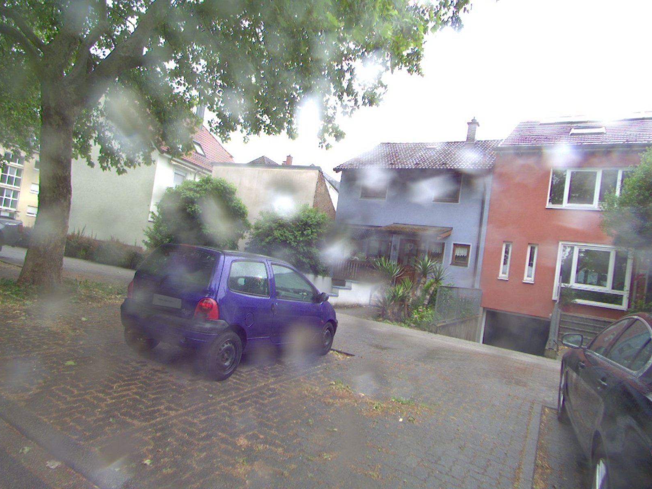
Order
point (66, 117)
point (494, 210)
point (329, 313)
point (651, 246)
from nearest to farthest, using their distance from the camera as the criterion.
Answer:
point (329, 313), point (66, 117), point (651, 246), point (494, 210)

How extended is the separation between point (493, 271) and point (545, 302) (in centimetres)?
209

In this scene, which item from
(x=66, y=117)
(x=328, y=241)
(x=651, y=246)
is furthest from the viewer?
(x=328, y=241)

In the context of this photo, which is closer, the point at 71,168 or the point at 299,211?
the point at 71,168

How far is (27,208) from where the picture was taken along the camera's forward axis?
4850 centimetres

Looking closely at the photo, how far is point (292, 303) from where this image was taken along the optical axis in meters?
5.55

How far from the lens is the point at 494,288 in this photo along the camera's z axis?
1574 cm

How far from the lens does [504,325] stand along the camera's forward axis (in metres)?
15.7

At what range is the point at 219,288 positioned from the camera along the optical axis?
14.5 ft

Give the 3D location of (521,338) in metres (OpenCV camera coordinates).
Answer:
(7.48, 3.44, 15.36)

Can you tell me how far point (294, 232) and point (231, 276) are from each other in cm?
1330

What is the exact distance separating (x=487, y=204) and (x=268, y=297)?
13447 millimetres

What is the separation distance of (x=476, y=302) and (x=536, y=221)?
369 cm

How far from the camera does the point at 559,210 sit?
589 inches

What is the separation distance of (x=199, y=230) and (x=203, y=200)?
1.30 metres

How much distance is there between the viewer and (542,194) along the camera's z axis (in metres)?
15.3

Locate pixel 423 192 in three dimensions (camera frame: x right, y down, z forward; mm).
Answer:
(4241, -2184, 17686)

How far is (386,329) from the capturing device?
9.94m

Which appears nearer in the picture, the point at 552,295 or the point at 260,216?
the point at 552,295

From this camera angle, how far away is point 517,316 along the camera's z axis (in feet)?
50.9

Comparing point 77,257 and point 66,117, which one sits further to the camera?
point 77,257

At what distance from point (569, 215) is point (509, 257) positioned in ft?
8.22

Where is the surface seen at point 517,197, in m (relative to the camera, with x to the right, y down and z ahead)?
(7.43, -1.74, 15.73)
